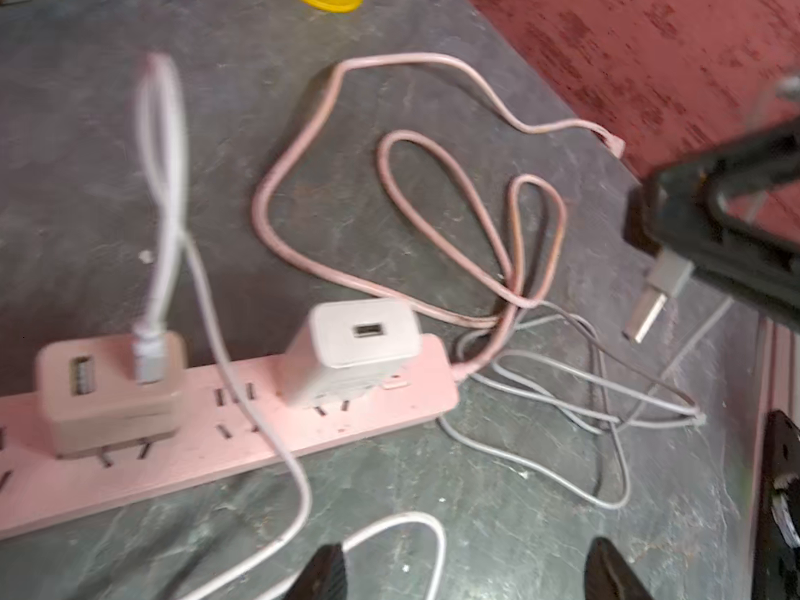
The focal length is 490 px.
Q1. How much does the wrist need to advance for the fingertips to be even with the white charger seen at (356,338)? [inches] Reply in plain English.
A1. Looks like 4.1 inches.

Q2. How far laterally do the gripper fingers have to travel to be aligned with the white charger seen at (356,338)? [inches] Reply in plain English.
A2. It's 1.7 inches to the left.

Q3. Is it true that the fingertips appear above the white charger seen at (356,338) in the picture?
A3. No.

